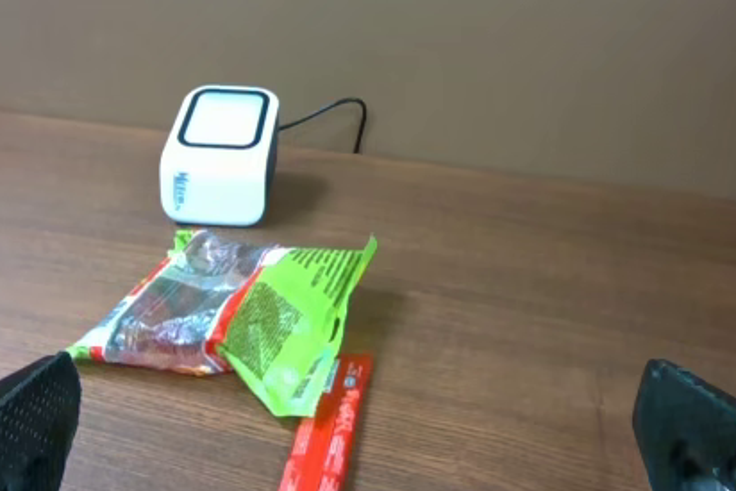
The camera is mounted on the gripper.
The approach-axis offset between the TCP and the red packet at <324, 434> is 148mm.
Pointing the fingers straight at the red packet at <324, 434> calls for a shift of 18mm to the left and 181mm down.
To line up with the green packet at <238, 307>, the gripper must shift left.
In the gripper's forward direction, the gap from the tips to the green packet at <238, 307> measures 198mm.
